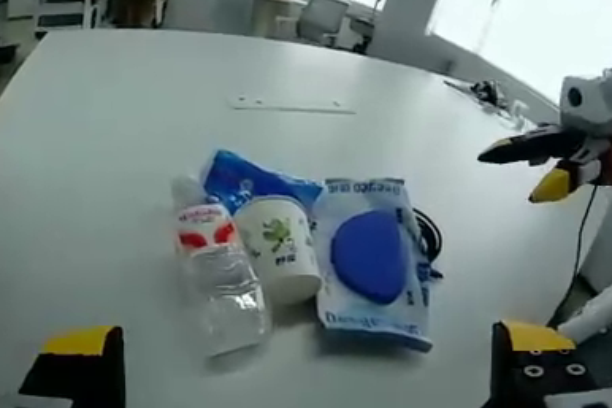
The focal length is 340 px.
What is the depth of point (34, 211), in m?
0.261
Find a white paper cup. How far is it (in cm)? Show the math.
Position in the image: (271, 224)
Edges: (262, 197), (302, 301)
Apparent size = √((302 - 262)² + (301 - 197)²) = 111 px
Real size ≈ 9.7 cm
Distance = focal length × real size / apparent size = 340 × 9.7 / 111 = 29.7 cm
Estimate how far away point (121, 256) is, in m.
0.268
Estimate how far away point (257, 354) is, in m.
0.236
